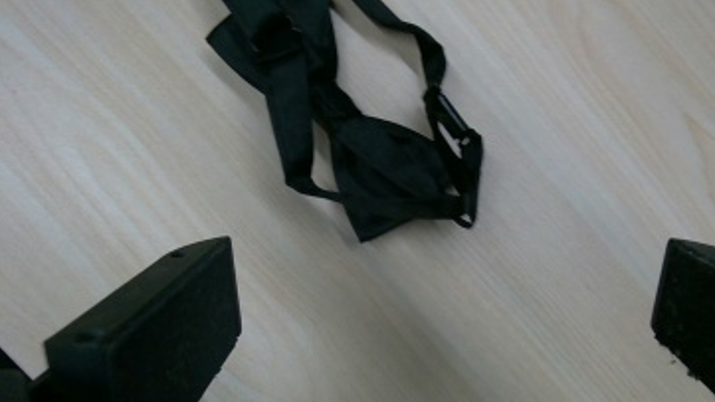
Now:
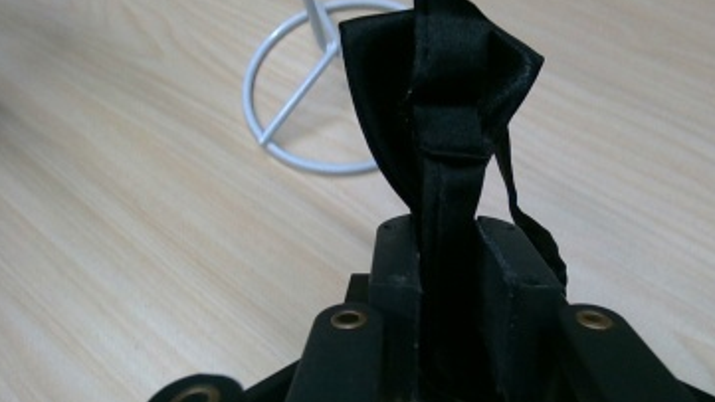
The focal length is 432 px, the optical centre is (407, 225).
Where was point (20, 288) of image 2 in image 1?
out of view
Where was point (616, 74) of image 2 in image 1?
out of view
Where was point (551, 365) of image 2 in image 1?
on the gripper
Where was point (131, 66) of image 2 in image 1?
out of view
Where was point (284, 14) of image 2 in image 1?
out of view
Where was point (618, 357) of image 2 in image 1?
on the gripper
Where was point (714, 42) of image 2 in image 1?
out of view
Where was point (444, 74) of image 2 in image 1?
moved
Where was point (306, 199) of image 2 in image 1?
out of view
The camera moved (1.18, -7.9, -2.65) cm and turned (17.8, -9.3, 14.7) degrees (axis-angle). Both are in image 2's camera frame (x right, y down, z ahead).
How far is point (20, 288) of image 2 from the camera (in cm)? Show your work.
Match in image 1: out of view, so can't triangulate
Estimated depth ≈ 24.0 cm
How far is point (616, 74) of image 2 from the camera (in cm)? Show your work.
Match in image 1: out of view, so can't triangulate
Estimated depth ≈ 26.6 cm
